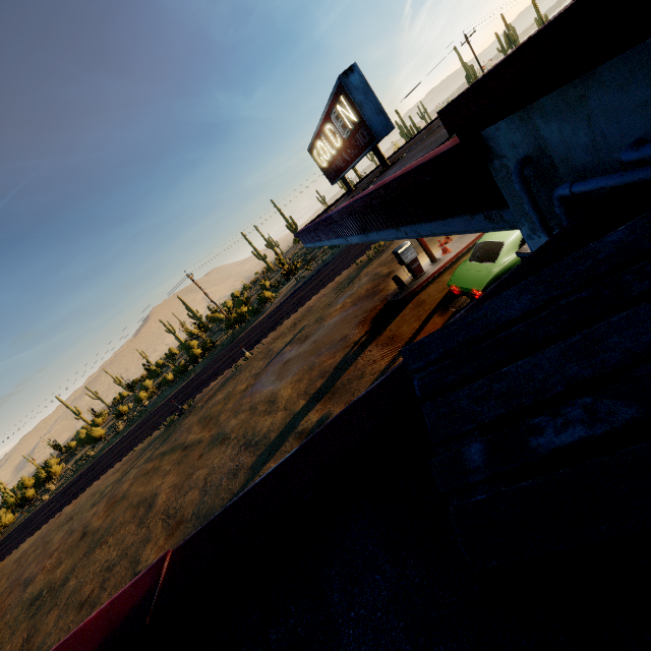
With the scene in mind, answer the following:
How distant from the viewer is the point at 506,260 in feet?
27.6

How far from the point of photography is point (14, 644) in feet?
41.9

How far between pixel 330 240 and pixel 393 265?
9554 millimetres

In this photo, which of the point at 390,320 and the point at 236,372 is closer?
the point at 390,320

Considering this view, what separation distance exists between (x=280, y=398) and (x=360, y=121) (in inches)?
415

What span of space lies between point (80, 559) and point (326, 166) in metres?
20.2

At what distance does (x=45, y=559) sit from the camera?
18.4 m

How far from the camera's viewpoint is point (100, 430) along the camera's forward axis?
138 feet

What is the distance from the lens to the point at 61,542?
18.9 meters

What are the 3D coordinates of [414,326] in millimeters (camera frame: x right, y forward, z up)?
(3087, 11289, -18)

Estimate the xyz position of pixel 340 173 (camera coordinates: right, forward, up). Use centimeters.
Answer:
(50, 1101, 514)

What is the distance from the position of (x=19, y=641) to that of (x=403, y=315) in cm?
1955

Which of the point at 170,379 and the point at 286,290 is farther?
the point at 170,379

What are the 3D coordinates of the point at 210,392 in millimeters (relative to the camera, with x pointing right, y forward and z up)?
(-8141, 22953, -4698)

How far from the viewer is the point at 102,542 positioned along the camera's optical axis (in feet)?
48.6

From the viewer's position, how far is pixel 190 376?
34125 mm

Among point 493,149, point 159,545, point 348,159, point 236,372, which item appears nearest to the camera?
point 493,149

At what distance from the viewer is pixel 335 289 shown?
72.3 ft

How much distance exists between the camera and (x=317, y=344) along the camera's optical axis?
16.2 meters

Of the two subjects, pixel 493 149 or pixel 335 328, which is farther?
pixel 335 328

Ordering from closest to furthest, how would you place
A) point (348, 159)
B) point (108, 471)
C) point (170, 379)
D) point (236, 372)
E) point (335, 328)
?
point (348, 159), point (335, 328), point (236, 372), point (108, 471), point (170, 379)

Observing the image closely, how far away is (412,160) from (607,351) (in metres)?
5.20

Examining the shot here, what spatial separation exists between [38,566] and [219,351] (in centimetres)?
2023
